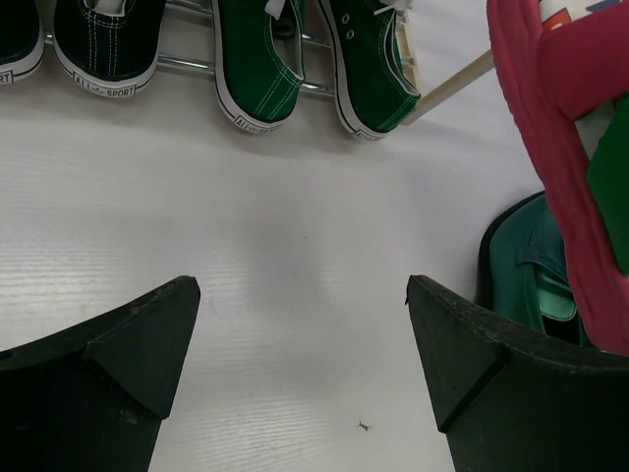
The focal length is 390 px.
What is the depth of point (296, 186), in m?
0.38
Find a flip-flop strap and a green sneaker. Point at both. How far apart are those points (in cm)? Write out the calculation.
Flip-flop strap: pixel (582, 54), depth ≈ 17.8 cm
Green sneaker: pixel (258, 78), depth ≈ 28.7 cm
Difference across the image ≈ 17.1 cm
Depth difference = 28.7 − 17.8 = 10.9 cm
Straight-line distance = √(difference across the image² + depth difference²) = √(17.1² + 10.9²) = 20.3 cm
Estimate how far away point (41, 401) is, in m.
0.07
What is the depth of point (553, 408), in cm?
6.0
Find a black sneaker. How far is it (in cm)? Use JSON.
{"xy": [105, 38], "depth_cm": 22.7}
